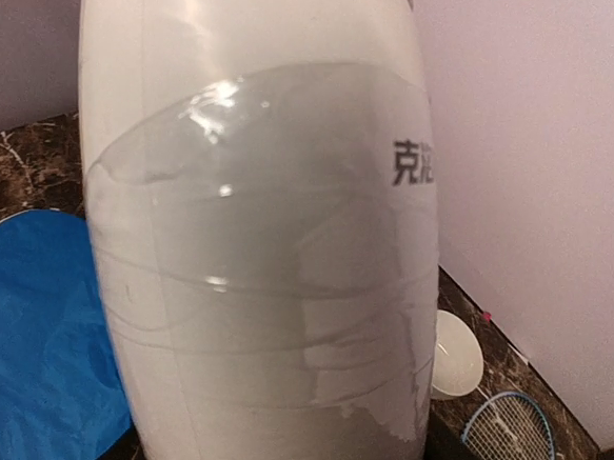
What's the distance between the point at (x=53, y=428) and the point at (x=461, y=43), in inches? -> approx. 27.6 in
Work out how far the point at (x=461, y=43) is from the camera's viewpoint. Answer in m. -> approx. 0.468 m
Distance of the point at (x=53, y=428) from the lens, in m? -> approx. 0.237 m
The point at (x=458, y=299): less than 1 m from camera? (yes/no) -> yes
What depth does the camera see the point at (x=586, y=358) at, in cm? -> approx. 47.6 cm
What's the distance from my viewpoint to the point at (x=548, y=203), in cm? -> approx. 46.6 cm
